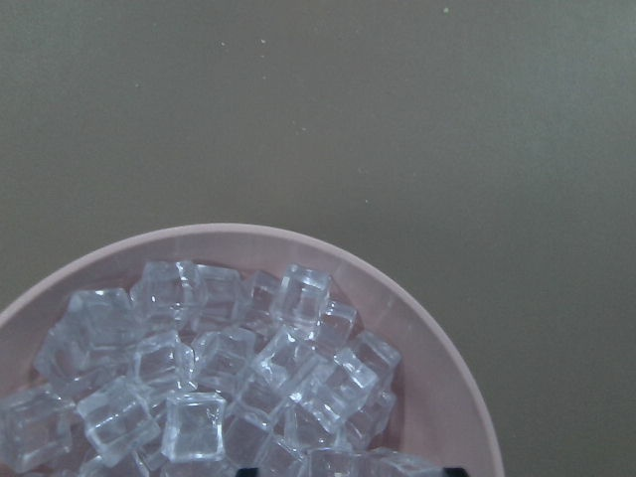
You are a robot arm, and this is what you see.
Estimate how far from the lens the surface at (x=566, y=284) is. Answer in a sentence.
The surface at (x=566, y=284) lies at roughly 11.5 inches from the camera.
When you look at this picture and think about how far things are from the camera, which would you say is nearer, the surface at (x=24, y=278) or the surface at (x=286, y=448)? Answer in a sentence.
Out of the surface at (x=24, y=278) and the surface at (x=286, y=448), closest to the camera is the surface at (x=286, y=448).
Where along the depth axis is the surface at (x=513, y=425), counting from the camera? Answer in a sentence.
The range from the camera to the surface at (x=513, y=425) is 10.7 inches.
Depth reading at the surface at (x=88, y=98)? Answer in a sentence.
The distance from the camera to the surface at (x=88, y=98) is 10.8 inches.
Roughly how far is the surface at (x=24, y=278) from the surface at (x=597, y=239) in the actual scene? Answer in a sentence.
The surface at (x=24, y=278) and the surface at (x=597, y=239) are 13.6 inches apart.
